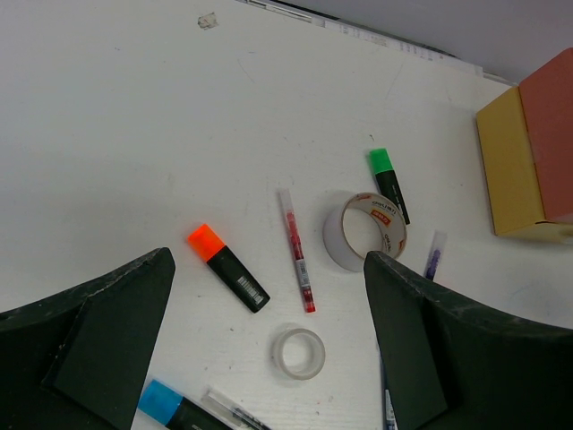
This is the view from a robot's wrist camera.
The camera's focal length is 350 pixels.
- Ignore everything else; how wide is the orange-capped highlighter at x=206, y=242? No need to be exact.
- Approx. 3cm.
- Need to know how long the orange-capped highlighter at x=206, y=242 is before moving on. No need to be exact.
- Approx. 10cm.
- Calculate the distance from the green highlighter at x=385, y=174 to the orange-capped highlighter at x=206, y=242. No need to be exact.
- Approx. 24cm.
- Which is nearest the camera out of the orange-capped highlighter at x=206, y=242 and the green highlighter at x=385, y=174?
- The orange-capped highlighter.
